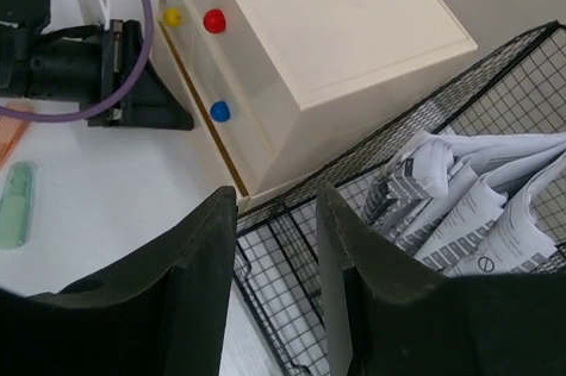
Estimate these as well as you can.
Q: If every pixel's x is replaced by image width minus x, does the blue knob located at [221, 112] then sit to the left or right of the small translucent orange cap located at [8, 130]?
A: left
Q: Should I tell a person facing the camera to turn to their right from the red knob located at [215, 23] to find the small translucent orange cap located at [8, 130]?
A: yes
Q: If this image were a map with north pointing down, which of the red knob located at [215, 23] or the blue knob located at [221, 112] would lie further north?
A: the blue knob
Q: Should a person facing the camera turn right to look at the yellow knob located at [173, 18]?
A: yes
